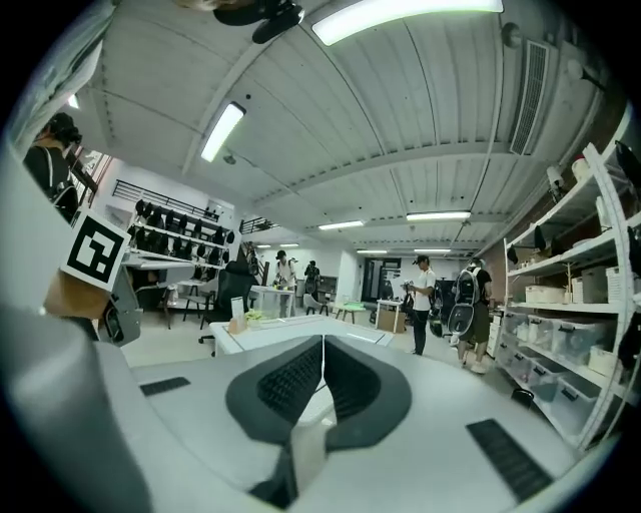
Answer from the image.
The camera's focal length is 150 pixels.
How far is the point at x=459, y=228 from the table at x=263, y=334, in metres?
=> 5.03 m
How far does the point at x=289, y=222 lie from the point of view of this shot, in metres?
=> 4.75 m
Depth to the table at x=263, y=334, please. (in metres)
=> 0.61 m
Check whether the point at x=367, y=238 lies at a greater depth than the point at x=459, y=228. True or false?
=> true
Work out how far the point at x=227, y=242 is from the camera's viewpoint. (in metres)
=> 2.91 m
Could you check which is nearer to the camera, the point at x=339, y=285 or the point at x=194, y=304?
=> the point at x=194, y=304
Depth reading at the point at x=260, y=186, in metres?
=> 3.09 m
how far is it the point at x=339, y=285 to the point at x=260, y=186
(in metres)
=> 3.47 m
